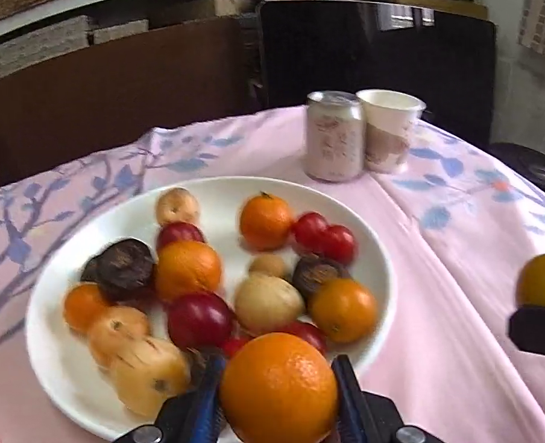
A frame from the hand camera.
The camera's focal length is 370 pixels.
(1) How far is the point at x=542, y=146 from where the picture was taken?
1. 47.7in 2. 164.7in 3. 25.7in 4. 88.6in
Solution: 1
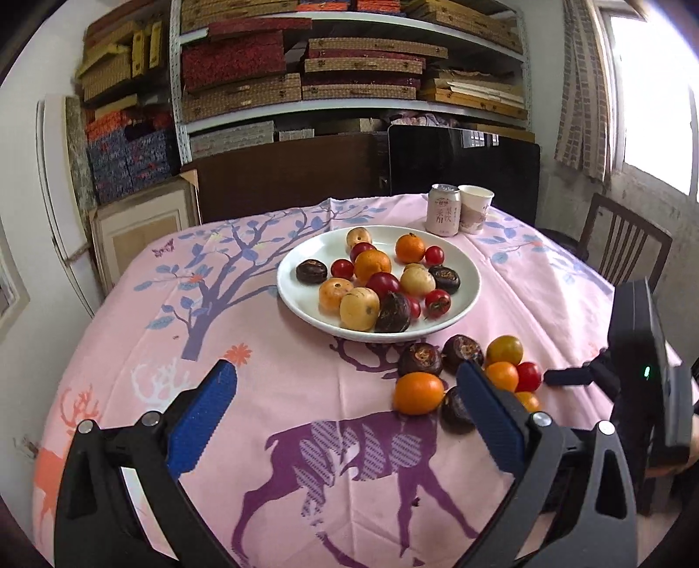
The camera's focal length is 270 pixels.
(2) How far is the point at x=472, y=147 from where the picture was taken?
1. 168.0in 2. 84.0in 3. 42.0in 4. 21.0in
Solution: 3
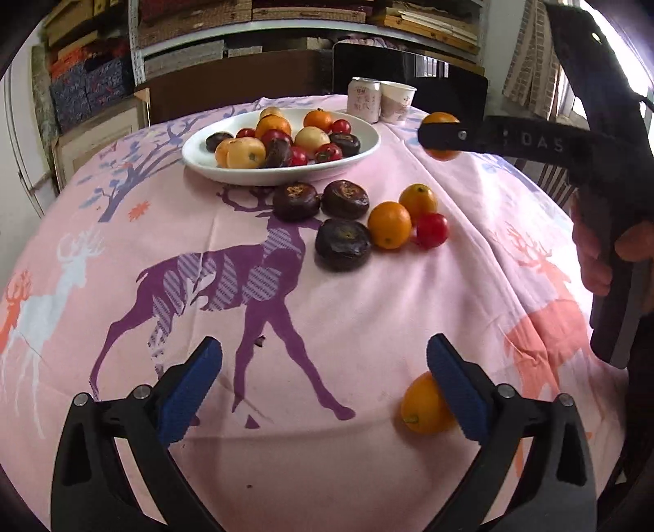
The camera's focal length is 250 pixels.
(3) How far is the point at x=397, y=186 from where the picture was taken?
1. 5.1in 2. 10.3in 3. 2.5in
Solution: 2
